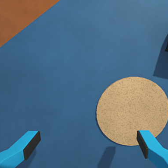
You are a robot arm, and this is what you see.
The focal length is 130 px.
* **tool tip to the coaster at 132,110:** 7.3 cm.
